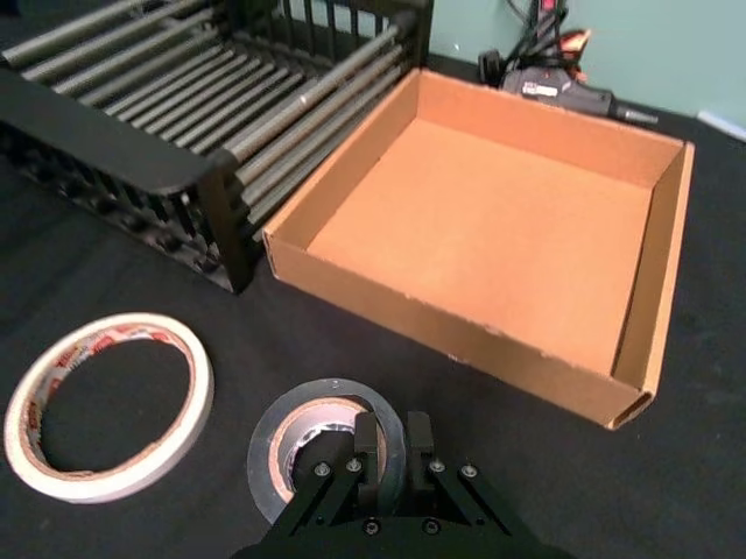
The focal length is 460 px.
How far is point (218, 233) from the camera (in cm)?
22.9
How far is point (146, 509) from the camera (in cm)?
19.7
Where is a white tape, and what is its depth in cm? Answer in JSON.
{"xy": [112, 483], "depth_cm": 19.3}
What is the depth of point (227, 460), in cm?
21.1
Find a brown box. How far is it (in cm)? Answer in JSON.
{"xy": [501, 227], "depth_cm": 30.3}
